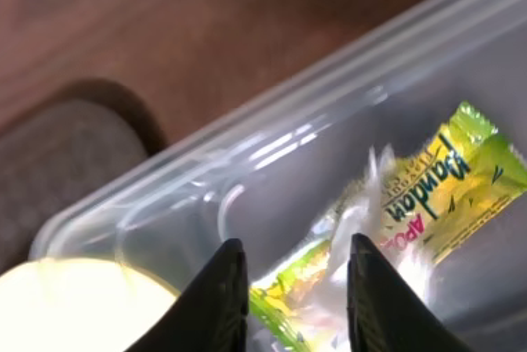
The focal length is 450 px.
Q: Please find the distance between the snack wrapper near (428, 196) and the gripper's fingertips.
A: approximately 10.9 centimeters
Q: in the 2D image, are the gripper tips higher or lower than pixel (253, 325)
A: higher
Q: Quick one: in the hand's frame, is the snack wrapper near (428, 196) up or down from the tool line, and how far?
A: down by 3.9 centimeters
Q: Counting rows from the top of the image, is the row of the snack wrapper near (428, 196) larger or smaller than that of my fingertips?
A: smaller
